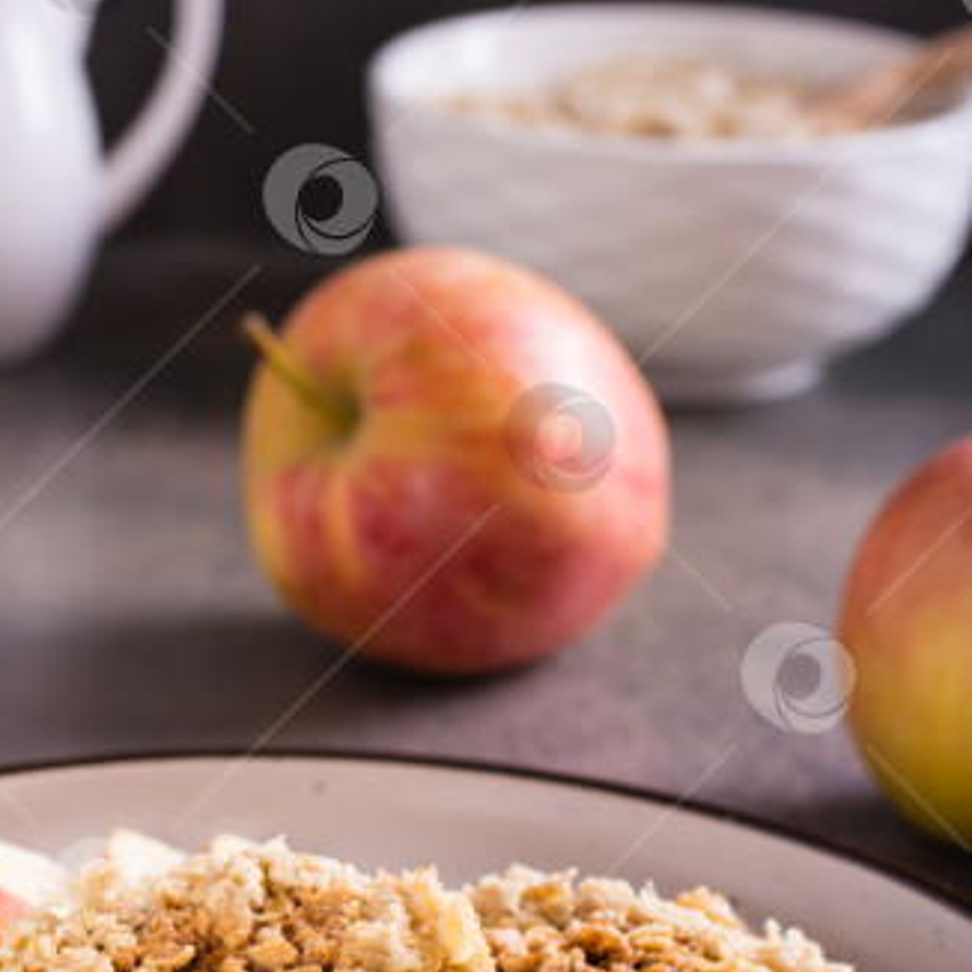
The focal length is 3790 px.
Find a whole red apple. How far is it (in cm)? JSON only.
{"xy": [451, 463], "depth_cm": 69.0}
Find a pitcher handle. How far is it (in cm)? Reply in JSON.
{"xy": [180, 46], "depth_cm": 83.7}
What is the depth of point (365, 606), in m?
0.71
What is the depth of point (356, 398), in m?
0.71
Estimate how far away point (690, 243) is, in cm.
79.8
